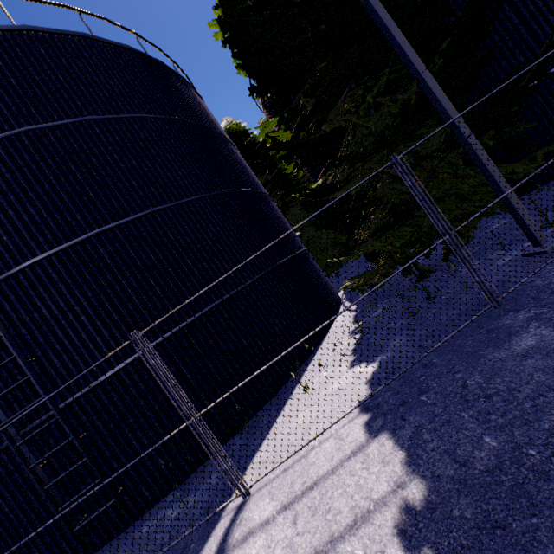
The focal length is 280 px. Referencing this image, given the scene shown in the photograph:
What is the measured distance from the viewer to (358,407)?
14.8ft

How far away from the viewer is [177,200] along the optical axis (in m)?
8.18

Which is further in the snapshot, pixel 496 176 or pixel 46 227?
pixel 46 227

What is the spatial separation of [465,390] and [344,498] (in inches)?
80.4

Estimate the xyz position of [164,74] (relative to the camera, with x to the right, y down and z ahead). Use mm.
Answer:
(-4344, -7866, 10734)

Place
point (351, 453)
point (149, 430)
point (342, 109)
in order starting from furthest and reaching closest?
point (342, 109), point (149, 430), point (351, 453)

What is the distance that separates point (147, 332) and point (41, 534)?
178 inches

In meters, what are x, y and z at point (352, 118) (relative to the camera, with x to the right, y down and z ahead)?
(2.15, -4.50, 7.85)

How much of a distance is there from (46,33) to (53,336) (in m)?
8.64

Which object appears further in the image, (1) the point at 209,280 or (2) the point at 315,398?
(1) the point at 209,280

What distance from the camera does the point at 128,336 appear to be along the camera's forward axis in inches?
258

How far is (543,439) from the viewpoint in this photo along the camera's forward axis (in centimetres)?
271

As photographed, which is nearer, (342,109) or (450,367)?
(450,367)

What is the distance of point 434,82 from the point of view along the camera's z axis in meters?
5.50

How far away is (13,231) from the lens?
6.31m

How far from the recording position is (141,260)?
7.10 m

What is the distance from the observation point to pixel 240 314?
25.7 ft

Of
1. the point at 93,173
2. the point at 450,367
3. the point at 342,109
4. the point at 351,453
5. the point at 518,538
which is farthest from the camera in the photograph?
the point at 342,109

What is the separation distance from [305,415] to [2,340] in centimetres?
666

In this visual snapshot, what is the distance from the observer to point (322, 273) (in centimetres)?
1301

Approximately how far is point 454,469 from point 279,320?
5.88 meters

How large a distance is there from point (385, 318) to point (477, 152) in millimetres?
4230

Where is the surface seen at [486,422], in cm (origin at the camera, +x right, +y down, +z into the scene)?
(235, 164, 311)
